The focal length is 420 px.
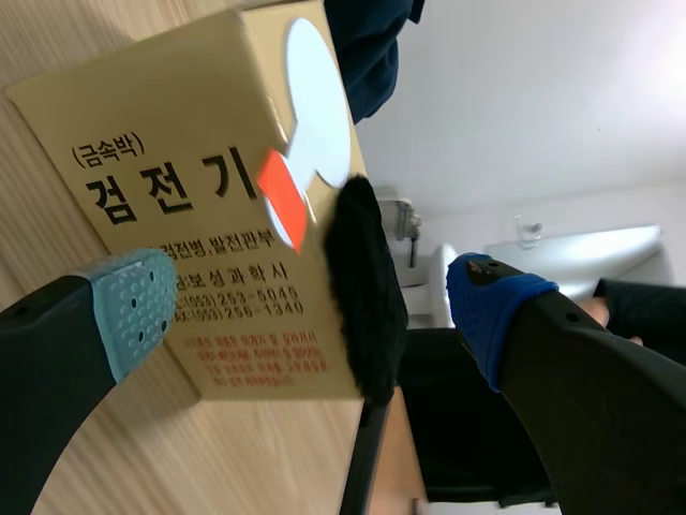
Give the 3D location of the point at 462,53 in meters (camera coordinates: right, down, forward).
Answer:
(0.362, -0.649, 1.338)

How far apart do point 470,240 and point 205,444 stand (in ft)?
8.19

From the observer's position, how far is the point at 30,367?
0.264ft

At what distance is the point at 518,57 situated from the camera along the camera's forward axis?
135.5 cm

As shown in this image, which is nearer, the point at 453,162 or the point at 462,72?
the point at 462,72

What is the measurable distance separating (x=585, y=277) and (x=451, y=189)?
1.08 m

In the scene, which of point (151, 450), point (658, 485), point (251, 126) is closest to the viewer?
point (658, 485)

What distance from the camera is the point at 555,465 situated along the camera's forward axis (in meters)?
0.08

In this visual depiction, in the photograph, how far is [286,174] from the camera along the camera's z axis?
146mm

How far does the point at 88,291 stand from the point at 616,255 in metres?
2.84

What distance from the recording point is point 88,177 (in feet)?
0.55

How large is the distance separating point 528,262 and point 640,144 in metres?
0.91

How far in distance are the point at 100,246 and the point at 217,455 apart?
14.1cm

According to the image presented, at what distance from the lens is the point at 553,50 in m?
1.32

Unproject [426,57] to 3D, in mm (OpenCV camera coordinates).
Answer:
(247, -640, 1351)

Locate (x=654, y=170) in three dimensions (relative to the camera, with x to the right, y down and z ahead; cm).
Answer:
(152.4, -42.5, 207.0)

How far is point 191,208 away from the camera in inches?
6.46

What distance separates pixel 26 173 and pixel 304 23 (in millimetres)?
128

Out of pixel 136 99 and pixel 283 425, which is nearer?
pixel 136 99

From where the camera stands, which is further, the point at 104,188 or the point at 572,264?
the point at 572,264

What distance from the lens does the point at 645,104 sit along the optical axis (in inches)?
62.48

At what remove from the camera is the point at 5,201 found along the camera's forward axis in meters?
0.15

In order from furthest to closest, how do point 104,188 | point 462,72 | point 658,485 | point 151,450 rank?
point 462,72, point 151,450, point 104,188, point 658,485
